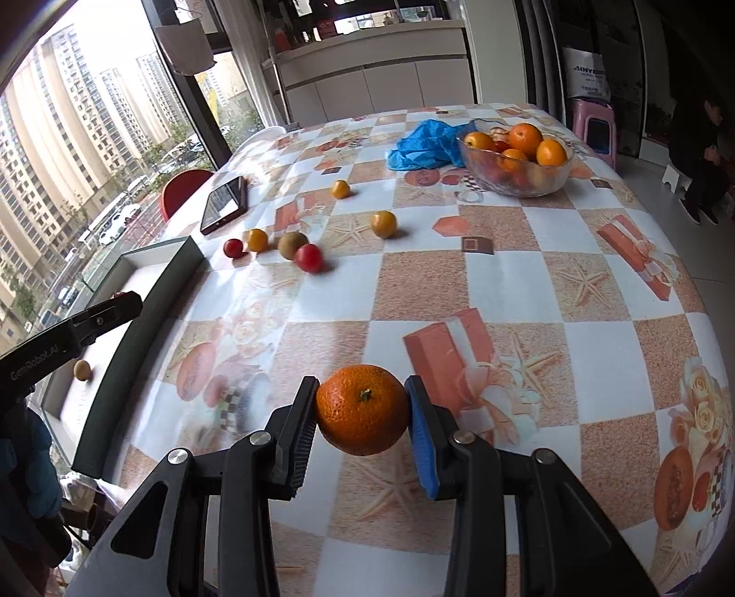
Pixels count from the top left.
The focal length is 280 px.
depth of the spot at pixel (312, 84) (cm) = 118.2
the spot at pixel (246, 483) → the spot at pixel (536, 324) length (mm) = 168
